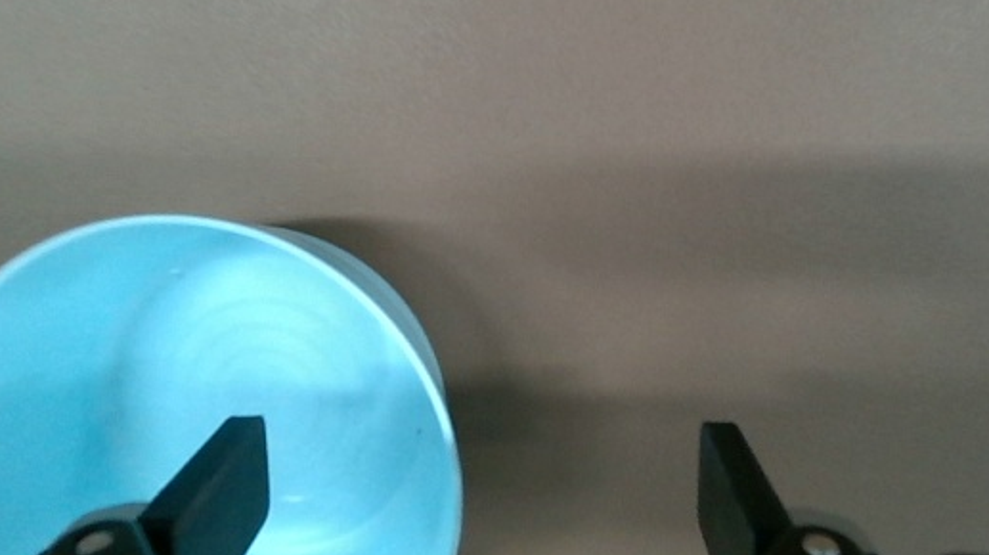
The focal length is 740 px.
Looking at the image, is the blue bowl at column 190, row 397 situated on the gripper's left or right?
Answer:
left
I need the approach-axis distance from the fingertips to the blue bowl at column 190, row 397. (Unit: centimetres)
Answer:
3.5
